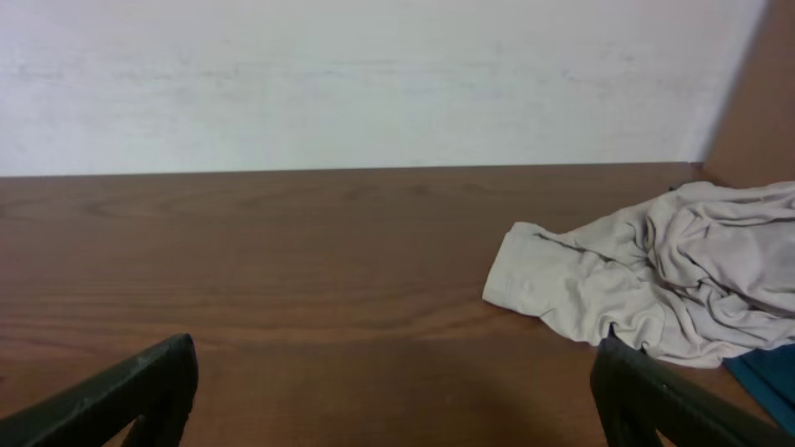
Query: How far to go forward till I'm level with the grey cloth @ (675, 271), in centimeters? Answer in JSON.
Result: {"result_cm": 21.9}
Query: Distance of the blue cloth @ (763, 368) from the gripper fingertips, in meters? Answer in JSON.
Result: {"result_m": 0.353}
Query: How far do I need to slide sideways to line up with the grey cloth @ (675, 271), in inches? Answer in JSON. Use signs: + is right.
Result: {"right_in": 9.3}
